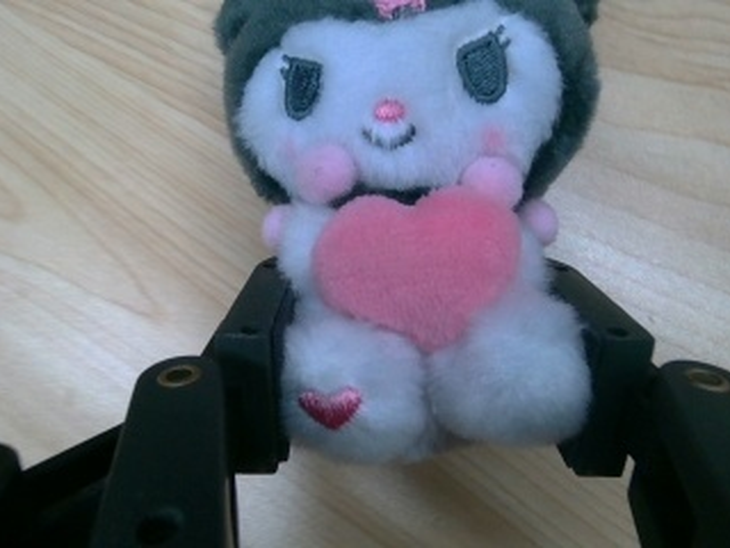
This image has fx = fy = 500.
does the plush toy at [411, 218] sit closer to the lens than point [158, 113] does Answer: Yes
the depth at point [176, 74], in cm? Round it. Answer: 14
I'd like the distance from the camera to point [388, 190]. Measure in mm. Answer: 83
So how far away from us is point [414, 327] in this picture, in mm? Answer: 75
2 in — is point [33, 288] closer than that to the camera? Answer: No
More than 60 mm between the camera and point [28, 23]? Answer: Yes
